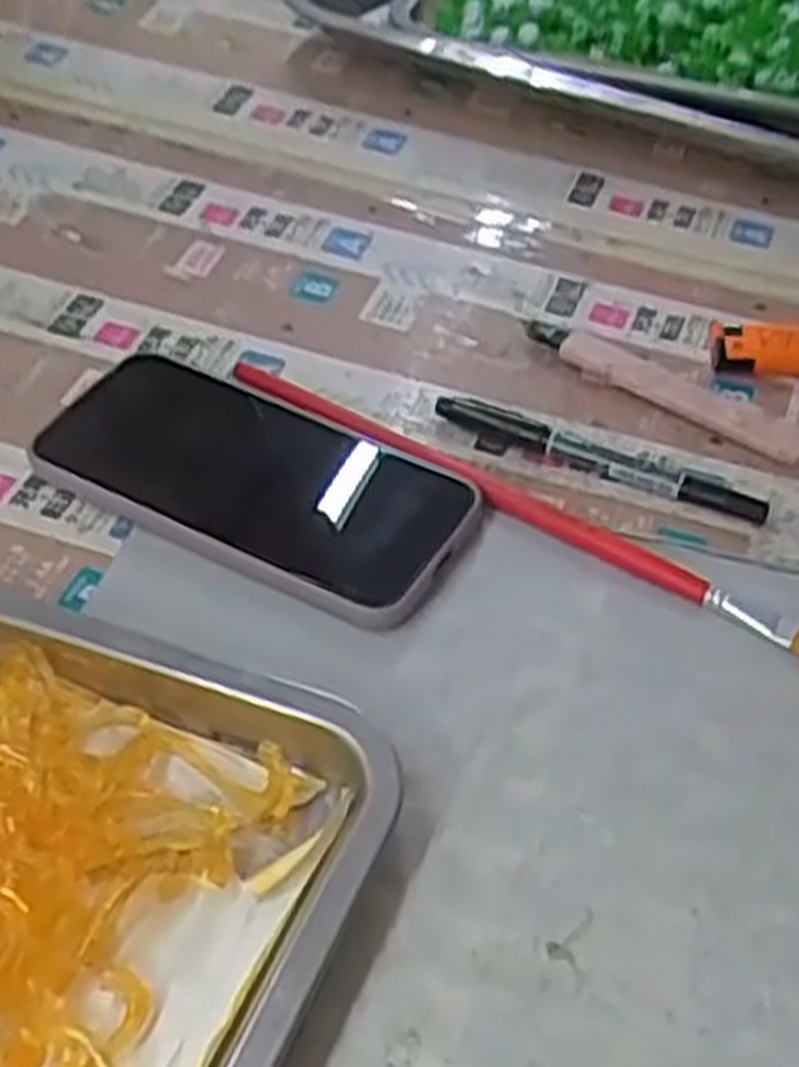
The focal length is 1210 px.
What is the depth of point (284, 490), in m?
0.452
